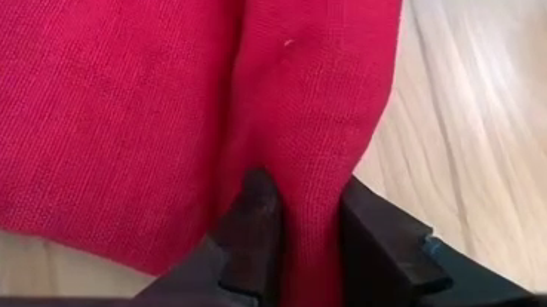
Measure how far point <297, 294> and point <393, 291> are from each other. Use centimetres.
approx. 2.4 centimetres
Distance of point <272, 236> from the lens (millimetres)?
approx. 77 millimetres
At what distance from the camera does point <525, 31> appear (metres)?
approx. 0.166 metres
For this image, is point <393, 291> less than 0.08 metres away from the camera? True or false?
true
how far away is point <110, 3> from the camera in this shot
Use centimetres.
approx. 10.1 centimetres
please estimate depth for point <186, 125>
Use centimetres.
approx. 10.5 centimetres
